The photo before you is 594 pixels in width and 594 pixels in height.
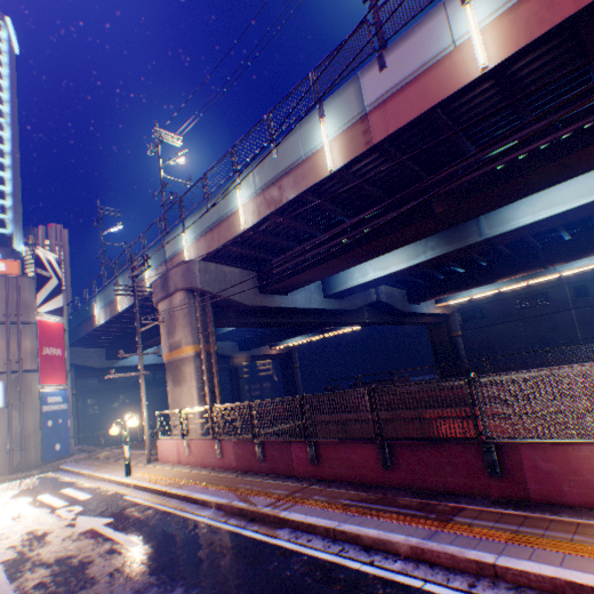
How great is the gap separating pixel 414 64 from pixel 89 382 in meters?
83.7

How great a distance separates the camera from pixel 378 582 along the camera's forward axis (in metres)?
4.80

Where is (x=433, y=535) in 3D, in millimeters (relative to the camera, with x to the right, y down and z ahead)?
(2136, 3729, 5435)

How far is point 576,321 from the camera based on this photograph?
132 ft

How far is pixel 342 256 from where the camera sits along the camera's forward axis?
54.6 ft

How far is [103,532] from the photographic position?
8685 mm

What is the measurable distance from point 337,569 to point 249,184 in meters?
14.0

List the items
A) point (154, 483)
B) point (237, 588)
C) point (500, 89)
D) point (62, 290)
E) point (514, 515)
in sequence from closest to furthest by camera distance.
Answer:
point (237, 588)
point (514, 515)
point (500, 89)
point (154, 483)
point (62, 290)

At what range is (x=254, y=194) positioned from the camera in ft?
51.4

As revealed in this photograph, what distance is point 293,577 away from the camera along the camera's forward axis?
17.3 feet

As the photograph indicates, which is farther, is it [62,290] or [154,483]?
[62,290]

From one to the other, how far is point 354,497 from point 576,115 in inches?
474

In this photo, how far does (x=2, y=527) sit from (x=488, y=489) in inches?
524

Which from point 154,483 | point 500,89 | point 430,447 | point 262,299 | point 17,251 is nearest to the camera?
point 430,447

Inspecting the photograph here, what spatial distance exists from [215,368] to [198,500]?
8.48 metres

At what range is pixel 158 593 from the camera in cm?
547

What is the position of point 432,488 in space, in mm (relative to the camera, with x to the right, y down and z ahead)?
(2786, 3943, 7208)

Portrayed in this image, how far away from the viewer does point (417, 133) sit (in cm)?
1168

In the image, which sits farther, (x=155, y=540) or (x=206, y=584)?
(x=155, y=540)

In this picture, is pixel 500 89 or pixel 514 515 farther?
pixel 500 89

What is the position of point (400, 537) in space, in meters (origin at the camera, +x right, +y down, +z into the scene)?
(1.64, 3.83, 5.54)

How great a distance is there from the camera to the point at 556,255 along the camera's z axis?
24.4 m

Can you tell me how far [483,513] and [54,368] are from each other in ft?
87.8
